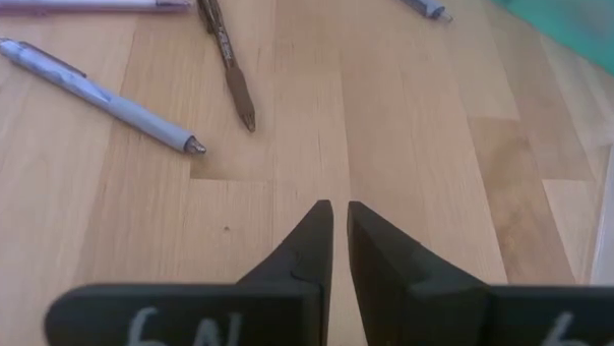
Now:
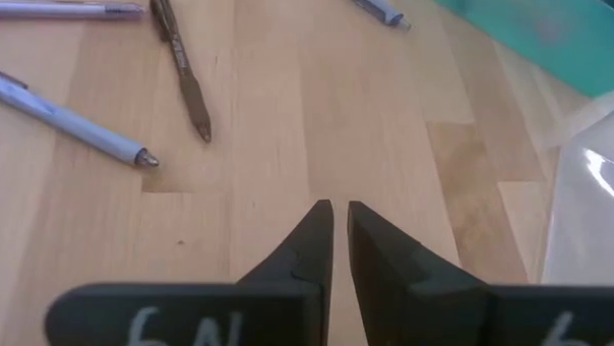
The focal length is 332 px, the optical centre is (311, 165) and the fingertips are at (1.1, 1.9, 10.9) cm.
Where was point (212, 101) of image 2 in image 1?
[256, 91]
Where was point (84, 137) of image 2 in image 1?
[138, 125]
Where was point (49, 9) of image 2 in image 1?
[105, 3]
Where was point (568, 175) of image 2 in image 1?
out of view
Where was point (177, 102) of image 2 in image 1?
[223, 92]
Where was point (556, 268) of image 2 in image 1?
[605, 269]
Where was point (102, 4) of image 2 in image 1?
out of view
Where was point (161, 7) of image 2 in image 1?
[207, 0]
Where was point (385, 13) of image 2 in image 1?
[426, 6]
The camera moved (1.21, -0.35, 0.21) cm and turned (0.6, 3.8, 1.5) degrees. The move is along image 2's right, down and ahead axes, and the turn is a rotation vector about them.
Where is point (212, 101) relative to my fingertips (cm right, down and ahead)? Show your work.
In image 1: (256, 91)
Lens distortion: small
Without the rotation = (256, 91) rotated by (-0.6, -3.8, -1.5) degrees = (231, 95)
Disparity in x = 231 - 212 = 19 px
Pixels from centre = 231 - 311 = -80 px
Depth = (focal length × move right - pixels from centre × move ahead) / disparity = (332 × 1.21 - (-80) × 0.21) / 19 = (401.72 - (-16.8)) / 19 = 418.52 / 19 = 22.0 cm
Right of the camera = (x - centre x) × depth / focal length = (212 - 311) × 22.0 / 332 = -6.6 cm
Down from the camera = (y - centre y) × depth / focal length = (101 - 165) × 22.0 / 332 = -4.2 cm
Offset = (right, down, depth) - fingertips = (-6.6, -4.2, 22.0) - (1.1, 1.9, 10.9) = (-7.7, -6.1, 11.1) cm
Between the fingers? no
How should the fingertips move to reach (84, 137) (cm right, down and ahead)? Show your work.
In image 1: (138, 125)
Lens distortion: small
Without the rotation = (138, 125) rotated by (-0.6, -3.8, -1.5) degrees = (108, 132)
Disparity in x = 108 - 84 = 24 px
Pixels from centre = 108 - 311 = -203 px
Depth = (focal length × move right - pixels from centre × move ahead) / disparity = (332 × 1.21 - (-203) × 0.21) / 24 = (401.72 - (-42.63)) / 24 = 444.35 / 24 = 18.5 cm
Right of the camera ≈ -12.8 cm
Down from the camera ≈ -1.5 cm
Offset = (right, down, depth) - fingertips = (-12.8, -1.5, 18.5) - (1.1, 1.9, 10.9) = (-13.9, -3.4, 7.6) cm
Between the fingers? no
